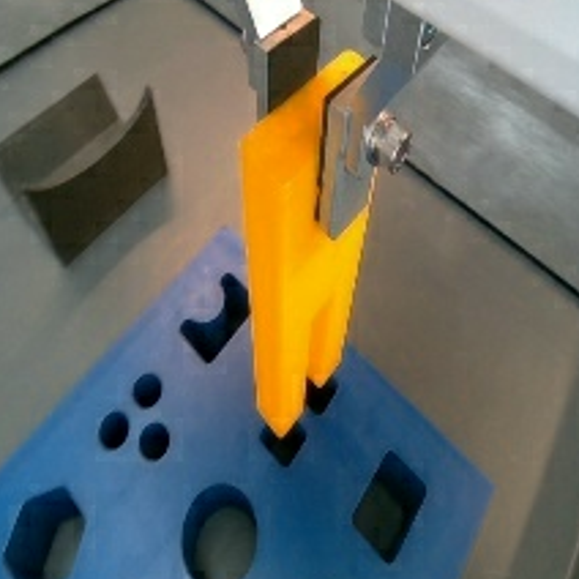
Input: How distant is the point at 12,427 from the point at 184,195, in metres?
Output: approximately 0.201 m
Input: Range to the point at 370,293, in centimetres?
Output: approximately 37.0 cm
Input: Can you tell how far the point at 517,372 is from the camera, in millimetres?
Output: approximately 344 mm
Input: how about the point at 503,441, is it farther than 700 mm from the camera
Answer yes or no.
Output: no
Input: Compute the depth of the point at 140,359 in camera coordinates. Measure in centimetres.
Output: approximately 28.4 cm
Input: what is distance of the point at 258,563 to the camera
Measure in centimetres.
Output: approximately 23.8 cm
